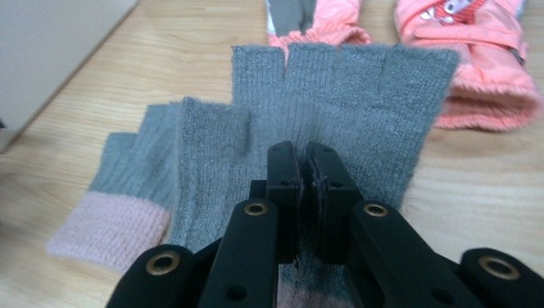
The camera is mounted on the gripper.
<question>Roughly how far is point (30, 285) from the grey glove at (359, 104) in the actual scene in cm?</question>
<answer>26.7 centimeters</answer>
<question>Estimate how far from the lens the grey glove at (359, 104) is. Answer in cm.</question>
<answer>10.8 centimeters</answer>
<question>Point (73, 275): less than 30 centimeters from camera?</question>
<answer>Yes</answer>
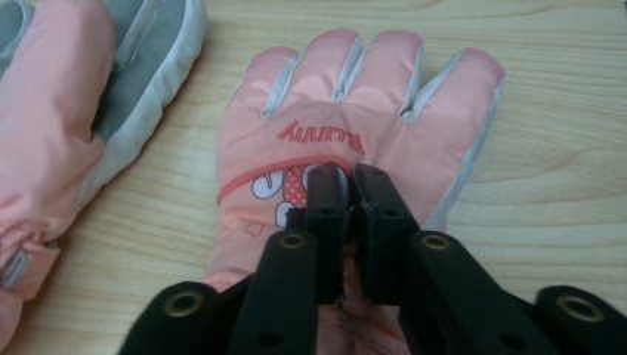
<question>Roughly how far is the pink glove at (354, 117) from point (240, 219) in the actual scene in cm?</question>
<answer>5.7 centimeters</answer>
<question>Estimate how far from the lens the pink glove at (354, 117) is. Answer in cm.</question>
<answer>12.4 centimeters</answer>
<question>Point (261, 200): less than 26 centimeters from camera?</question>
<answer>Yes</answer>
